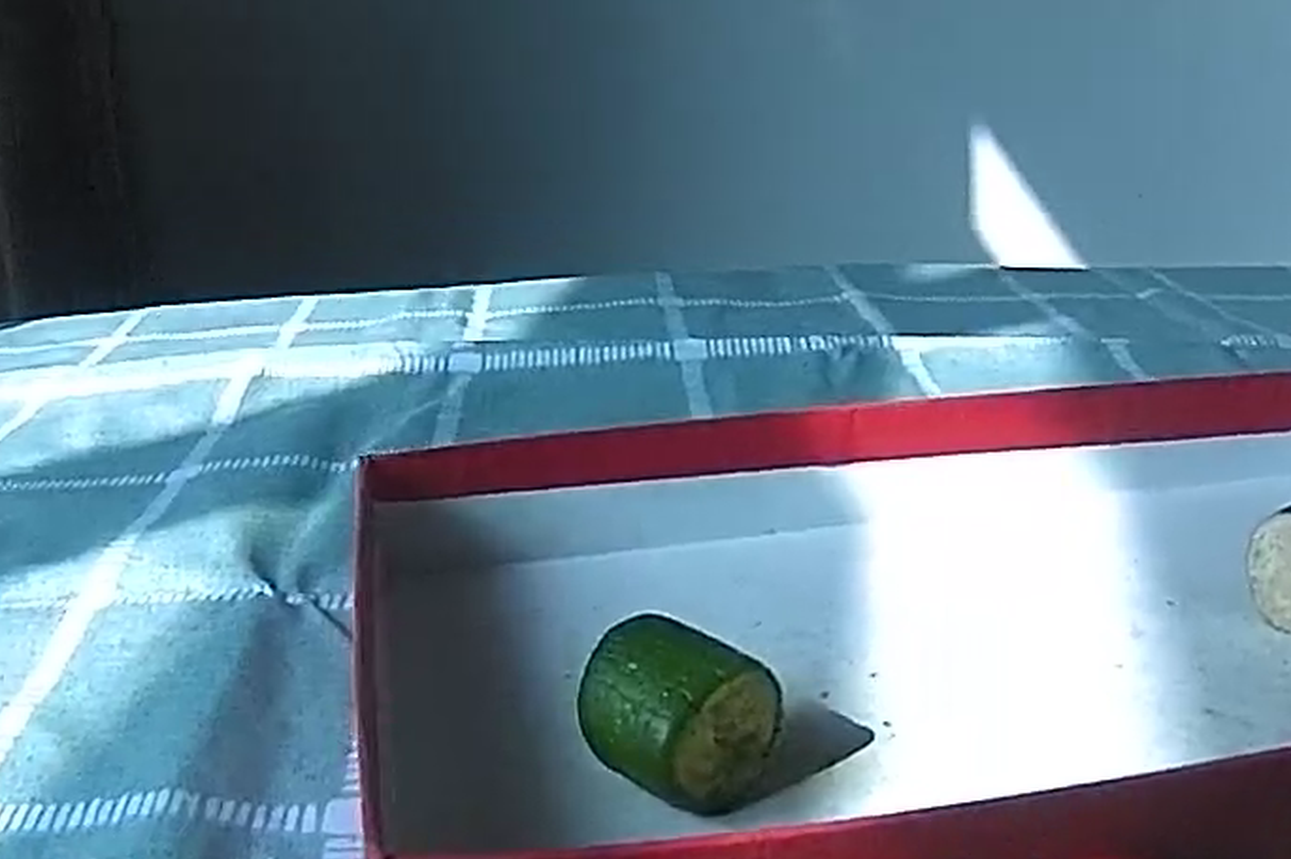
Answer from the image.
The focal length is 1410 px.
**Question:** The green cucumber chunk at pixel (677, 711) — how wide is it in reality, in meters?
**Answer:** 0.040 m

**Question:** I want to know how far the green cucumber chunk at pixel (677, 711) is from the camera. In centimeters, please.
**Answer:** 25.6 cm

